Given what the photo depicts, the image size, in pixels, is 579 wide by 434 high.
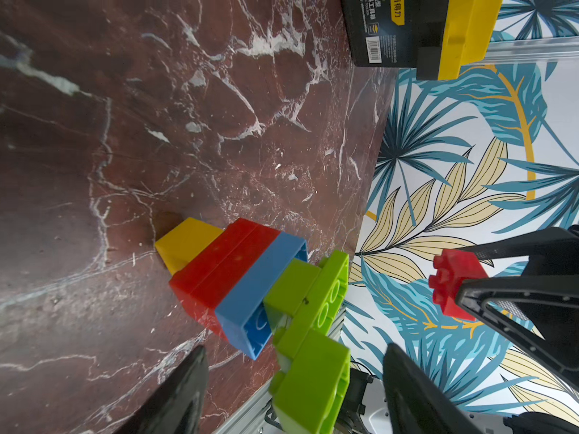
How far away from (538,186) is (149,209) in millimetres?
803

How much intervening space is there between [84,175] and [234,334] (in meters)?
0.11

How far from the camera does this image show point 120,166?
0.489 feet

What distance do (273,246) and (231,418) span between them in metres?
0.30

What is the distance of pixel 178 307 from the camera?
0.21 m

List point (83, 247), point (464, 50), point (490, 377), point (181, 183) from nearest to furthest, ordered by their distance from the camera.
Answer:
point (83, 247), point (181, 183), point (464, 50), point (490, 377)

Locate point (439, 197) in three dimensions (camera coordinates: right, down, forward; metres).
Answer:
(0.420, -0.052, 0.670)

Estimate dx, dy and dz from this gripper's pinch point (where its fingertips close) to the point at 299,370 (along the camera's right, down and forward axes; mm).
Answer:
(1, 7, 2)

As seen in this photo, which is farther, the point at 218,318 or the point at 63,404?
the point at 63,404

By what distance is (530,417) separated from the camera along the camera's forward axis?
29.6 cm

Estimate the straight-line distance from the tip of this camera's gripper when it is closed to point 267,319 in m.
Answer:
0.04

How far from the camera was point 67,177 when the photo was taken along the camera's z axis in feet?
0.42

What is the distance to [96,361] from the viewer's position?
0.16 meters

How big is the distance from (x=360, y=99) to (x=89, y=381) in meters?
0.53

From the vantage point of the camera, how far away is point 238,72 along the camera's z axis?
208 mm

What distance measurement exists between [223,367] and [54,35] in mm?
297

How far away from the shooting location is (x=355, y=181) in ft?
1.88

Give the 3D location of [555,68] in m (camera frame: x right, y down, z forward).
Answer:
(0.636, -0.332, 0.560)

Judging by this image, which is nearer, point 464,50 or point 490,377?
point 464,50

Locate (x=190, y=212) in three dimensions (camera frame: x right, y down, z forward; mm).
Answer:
(-79, -3, 198)

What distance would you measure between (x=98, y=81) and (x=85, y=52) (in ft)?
0.04

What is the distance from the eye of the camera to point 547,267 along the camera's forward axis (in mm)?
164

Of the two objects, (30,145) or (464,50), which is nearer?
(30,145)

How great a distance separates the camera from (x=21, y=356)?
130 mm

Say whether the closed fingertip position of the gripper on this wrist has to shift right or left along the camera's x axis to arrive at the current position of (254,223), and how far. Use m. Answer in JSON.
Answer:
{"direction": "left", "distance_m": 0.028}

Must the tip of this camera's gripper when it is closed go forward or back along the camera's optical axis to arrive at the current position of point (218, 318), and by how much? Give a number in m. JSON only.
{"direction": "forward", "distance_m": 0.033}

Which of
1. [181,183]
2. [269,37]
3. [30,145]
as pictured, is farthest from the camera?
[269,37]
